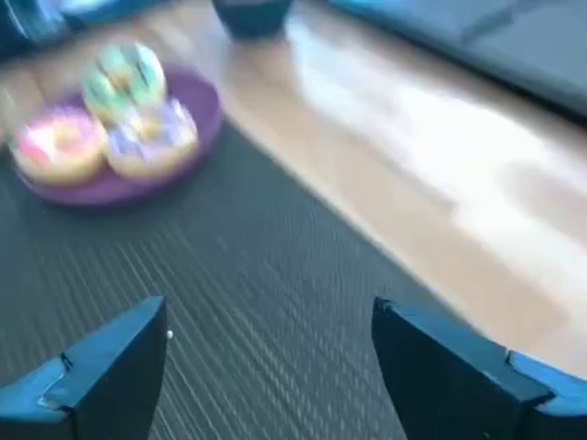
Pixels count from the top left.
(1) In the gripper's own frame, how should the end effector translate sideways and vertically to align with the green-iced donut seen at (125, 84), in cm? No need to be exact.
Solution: 12 cm to the left / 5 cm up
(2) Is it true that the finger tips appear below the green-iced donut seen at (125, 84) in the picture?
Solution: yes
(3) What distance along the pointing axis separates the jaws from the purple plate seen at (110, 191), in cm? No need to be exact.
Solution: 27 cm
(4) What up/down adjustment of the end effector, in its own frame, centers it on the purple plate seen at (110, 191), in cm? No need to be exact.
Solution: 3 cm down
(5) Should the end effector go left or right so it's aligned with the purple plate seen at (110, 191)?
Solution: left
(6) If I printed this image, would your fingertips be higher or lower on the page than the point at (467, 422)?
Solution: higher
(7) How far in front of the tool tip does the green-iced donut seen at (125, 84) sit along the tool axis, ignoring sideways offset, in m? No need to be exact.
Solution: 0.37 m
